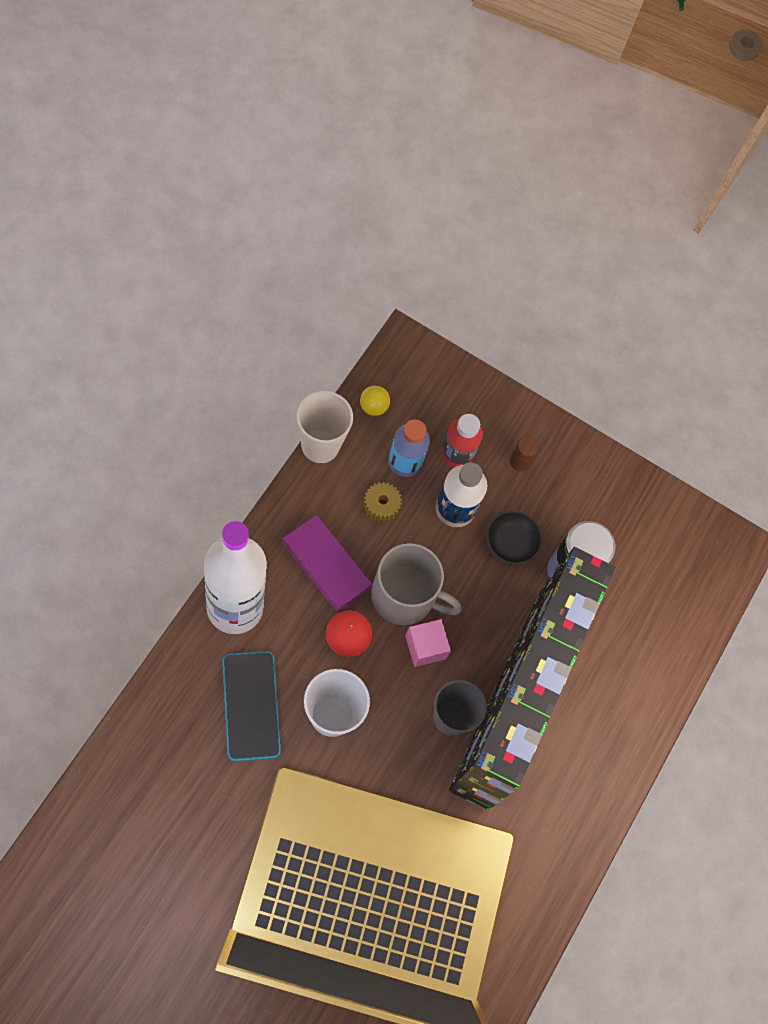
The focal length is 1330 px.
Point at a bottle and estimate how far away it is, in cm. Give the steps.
Position in the image: (235, 580)
Opposite edges: (205, 577), (265, 577)
Size in the image = 265 − 205 = 60 px
Physical size ≈ 7.2 cm
Distance = focal length × physical size / size in the image = 1330 × 7.2 / 60 = 159.6 cm
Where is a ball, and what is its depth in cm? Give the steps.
Position in the image: (375, 400)
Opposite edges: (364, 390), (385, 410)
Size in the image = √((385 − 364)² + (410 − 390)²) = 29 px
Physical size ≈ 4.1 cm
Distance = focal length × physical size / size in the image = 1330 × 4.1 / 29 = 188.0 cm
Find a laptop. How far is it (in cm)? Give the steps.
Position in the image: (368, 903)
Opposite edges: (249, 868), (490, 939)
Size in the image = √((490 − 249)² + (939 − 868)²) = 251 px
Physical size ≈ 31.6 cm
Distance = focal length × physical size / size in the image = 1330 × 31.6 / 251 = 167.4 cm
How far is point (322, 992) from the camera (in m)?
1.453
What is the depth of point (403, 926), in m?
1.659
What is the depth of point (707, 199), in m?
2.859
